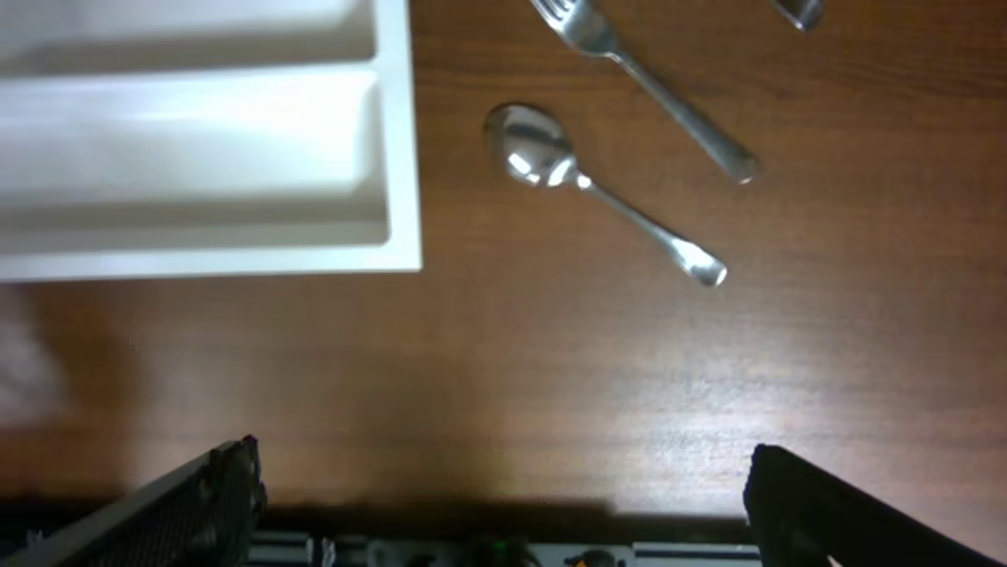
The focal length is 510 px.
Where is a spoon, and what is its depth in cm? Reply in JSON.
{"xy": [529, 147], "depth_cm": 33.7}
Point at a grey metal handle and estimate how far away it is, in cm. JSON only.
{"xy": [735, 159], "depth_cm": 33.6}
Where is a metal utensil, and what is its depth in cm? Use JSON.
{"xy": [578, 30], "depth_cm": 32.1}
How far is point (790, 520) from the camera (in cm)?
8.0
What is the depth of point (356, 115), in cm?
33.4
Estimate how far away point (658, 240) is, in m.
0.350
